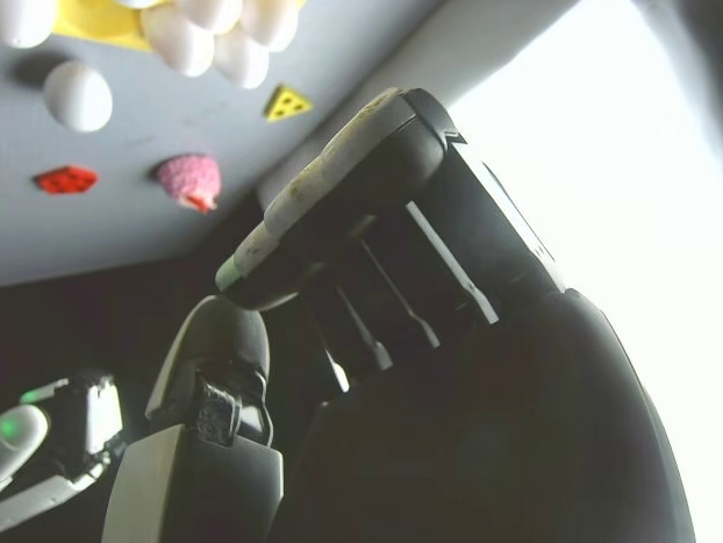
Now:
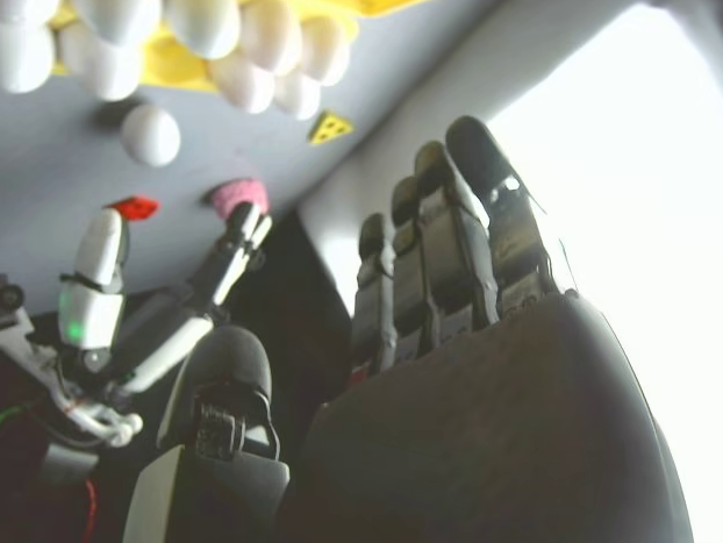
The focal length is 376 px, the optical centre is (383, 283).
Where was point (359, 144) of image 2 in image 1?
[320, 124]
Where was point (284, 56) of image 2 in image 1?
[222, 13]
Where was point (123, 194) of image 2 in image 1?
[55, 163]
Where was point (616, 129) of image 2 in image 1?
[575, 119]
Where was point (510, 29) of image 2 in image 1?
[475, 10]
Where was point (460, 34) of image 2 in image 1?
[425, 12]
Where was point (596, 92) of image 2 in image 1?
[557, 80]
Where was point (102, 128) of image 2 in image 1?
[22, 84]
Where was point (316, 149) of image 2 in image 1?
[273, 126]
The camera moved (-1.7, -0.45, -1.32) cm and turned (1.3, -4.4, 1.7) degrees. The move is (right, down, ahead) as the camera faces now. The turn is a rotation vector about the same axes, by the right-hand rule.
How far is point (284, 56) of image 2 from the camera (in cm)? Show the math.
Match in image 1: (222, 13)
Lens distortion: small
With the camera's turn undone = (222, 13) rotated by (-1.3, 4.4, -1.7) degrees = (250, 38)
Parallax in x = 250 − 284 = -34 px
Pixels from centre = 250 − 383 = -133 px
Depth = (focal length × move right − pixels from centre × move ahead) / parallax = (376 × (-1.7) − (-133) × (-1.32)) / (-34) = (-639.2 − 175.56) / (-34) = -814.76 / (-34) = 24.0 cm
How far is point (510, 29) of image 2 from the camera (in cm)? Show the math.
Match in image 1: (475, 10)
Lens distortion: small
With the camera's turn undone = (475, 10) rotated by (-1.3, 4.4, -1.7) degrees = (496, 14)
Parallax in y = 14 − 29 = -15 px
Pixels from centre = 14 − 283 = -269 px
Depth = (focal length × move down − pixels from centre × move ahead) / parallax = (376 × (-0.45) − (-269) × (-1.32)) / (-15) = (-169.2 − 355.08) / (-15) = -524.28 / (-15) = 35.0 cm
